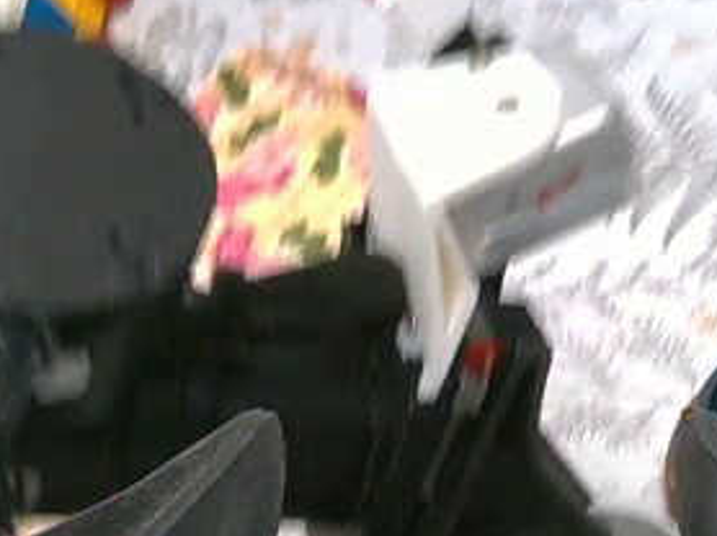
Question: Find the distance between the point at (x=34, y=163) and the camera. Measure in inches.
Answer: Approximately 6.5 inches.

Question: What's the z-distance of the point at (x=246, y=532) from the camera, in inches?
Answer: Approximately 5.1 inches.

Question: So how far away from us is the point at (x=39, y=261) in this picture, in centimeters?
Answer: Approximately 15.7 centimeters.

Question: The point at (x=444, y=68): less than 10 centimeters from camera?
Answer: Nope.

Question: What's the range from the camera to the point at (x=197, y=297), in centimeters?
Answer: Approximately 23.0 centimeters.

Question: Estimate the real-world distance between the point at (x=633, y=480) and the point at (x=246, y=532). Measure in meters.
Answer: Approximately 0.304 meters.

